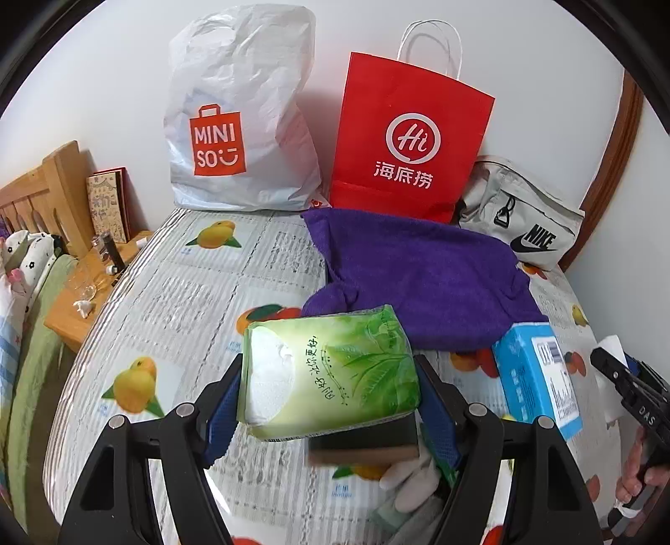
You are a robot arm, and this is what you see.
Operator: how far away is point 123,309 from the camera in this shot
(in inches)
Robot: 9.6 inches
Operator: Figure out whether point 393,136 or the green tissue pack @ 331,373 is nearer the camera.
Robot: the green tissue pack @ 331,373
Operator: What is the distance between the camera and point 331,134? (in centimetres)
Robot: 41.1 centimetres
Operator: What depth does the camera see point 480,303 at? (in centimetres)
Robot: 33.2 centimetres
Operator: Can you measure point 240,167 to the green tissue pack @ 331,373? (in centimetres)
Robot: 30.8 centimetres
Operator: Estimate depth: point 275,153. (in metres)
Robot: 0.295 metres
